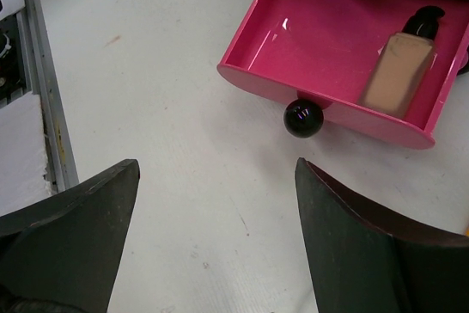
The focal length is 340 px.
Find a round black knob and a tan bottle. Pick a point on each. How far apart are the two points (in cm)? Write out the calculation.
Round black knob: pixel (303, 117), depth ≈ 25.1 cm
Tan bottle: pixel (406, 55), depth ≈ 23.7 cm
Offset in the image plane ≈ 8.3 cm
Depth offset = 25.1 − 23.7 = 1.4 cm
Straight-line distance = √(offset in the image plane² + depth offset²) = √(8.3² + 1.4²) = 8.4 cm
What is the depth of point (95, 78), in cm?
47.9
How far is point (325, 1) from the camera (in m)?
0.31
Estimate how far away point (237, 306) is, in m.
0.28
